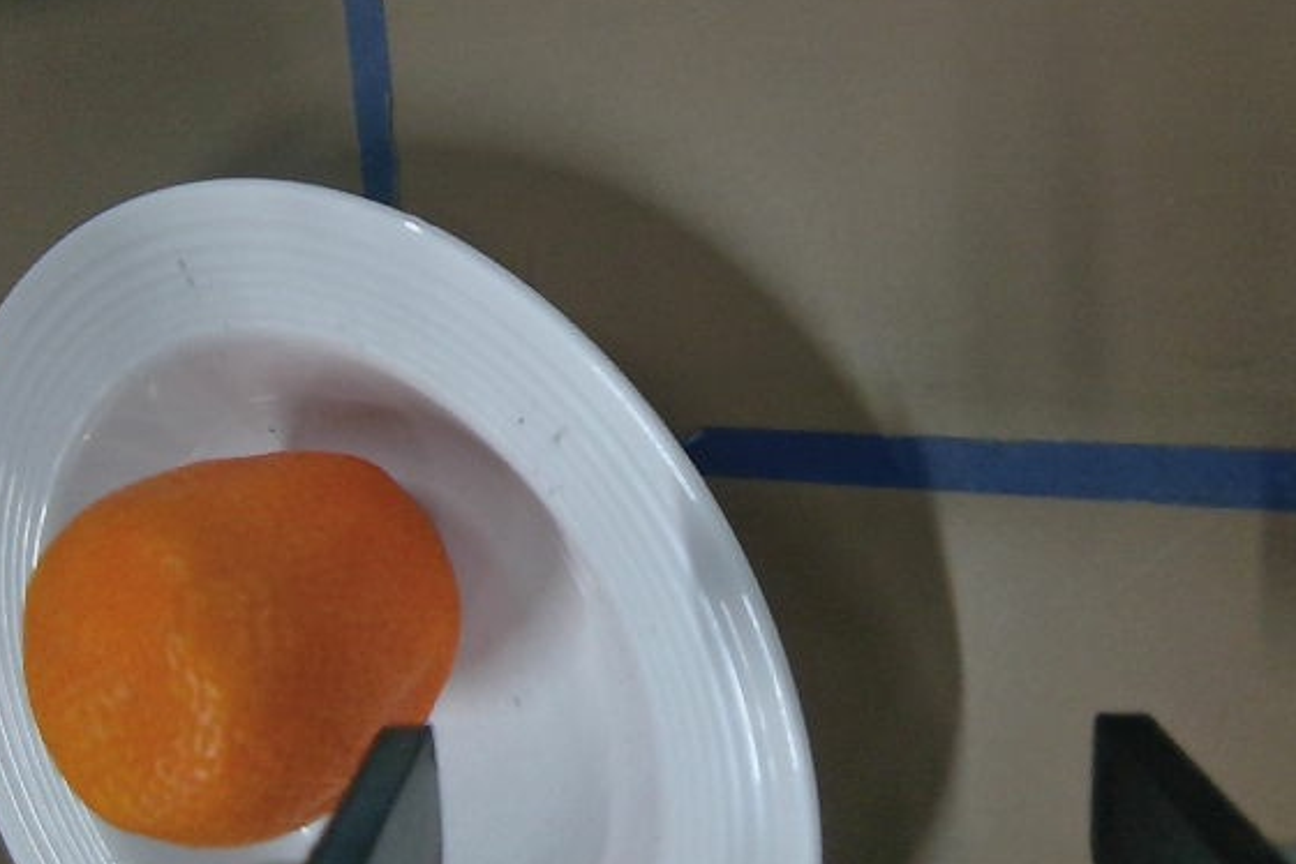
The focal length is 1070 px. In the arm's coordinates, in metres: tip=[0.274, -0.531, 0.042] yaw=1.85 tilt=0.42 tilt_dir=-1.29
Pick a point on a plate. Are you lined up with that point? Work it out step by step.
Plate: at (698, 564)
Going straight down, the gripper lands at: (786, 707)
Gap right in the picture: about -0.013 m
Gap up in the picture: about 0.024 m
Picture right, in the arm's axes = (cos(yaw), sin(yaw)) = (cos(1.85), sin(1.85)) = (-0.276, 0.961)
Picture up, in the arm's axes = (-sin(yaw), cos(yaw)) = (-0.961, -0.276)
Move = gap right * picture right + gap up * picture up = -0.013 * (-0.276, 0.961) + 0.024 * (-0.961, -0.276) = (-0.019, -0.019) m
Target = tip + move = (0.274, -0.531) + (-0.019, -0.019) = (0.255, -0.550) m
Length of the move = sqrt((-0.019)^2 + (-0.019)^2) = 0.027 m
Lined up (within 0.02 m)? 0.027 >= 0.02, so no
